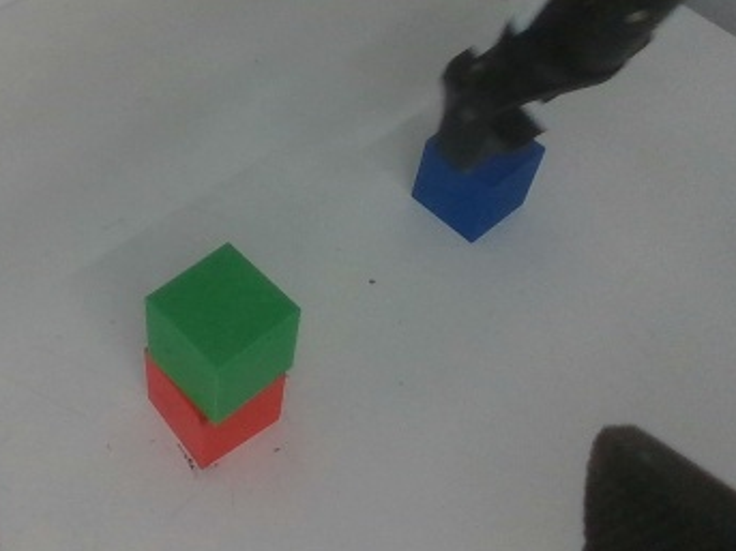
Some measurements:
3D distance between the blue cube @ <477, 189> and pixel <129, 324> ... 8.3 inches
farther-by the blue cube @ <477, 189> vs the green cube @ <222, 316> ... 5.6 inches
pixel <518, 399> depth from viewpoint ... 21.0 inches
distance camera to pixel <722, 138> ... 26.3 inches
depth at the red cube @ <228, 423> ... 18.3 inches
